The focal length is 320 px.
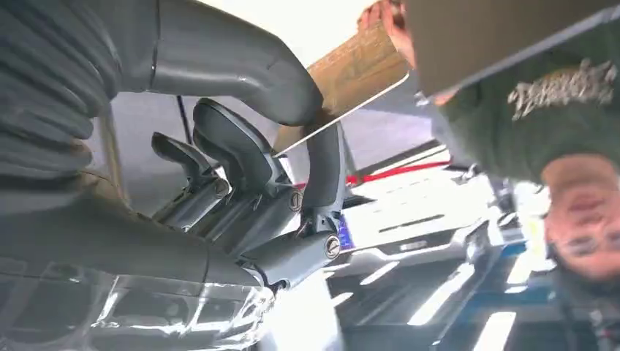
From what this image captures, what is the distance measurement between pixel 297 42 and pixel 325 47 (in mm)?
67

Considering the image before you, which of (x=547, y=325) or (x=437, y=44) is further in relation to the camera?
(x=547, y=325)

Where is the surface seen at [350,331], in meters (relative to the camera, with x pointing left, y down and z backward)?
(-0.515, 1.963, -4.021)

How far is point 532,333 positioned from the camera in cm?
283.1

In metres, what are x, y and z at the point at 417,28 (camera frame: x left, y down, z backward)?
(-0.106, -0.147, -0.309)

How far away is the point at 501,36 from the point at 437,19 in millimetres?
66

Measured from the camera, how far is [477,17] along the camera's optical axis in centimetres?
27.0

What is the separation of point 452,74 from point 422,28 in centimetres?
6.5

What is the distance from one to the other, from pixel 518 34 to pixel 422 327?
3813 mm

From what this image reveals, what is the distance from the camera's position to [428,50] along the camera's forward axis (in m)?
0.29

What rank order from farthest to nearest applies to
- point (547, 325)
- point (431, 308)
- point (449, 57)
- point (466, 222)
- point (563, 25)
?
point (466, 222) > point (431, 308) > point (547, 325) > point (449, 57) > point (563, 25)

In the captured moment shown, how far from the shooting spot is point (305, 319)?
11.269ft

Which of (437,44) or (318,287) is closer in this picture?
(437,44)

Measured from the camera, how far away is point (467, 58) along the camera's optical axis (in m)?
0.27

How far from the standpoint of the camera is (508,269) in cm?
412.9

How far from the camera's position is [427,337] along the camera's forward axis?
3.28 m

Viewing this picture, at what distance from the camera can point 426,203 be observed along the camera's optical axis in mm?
6098
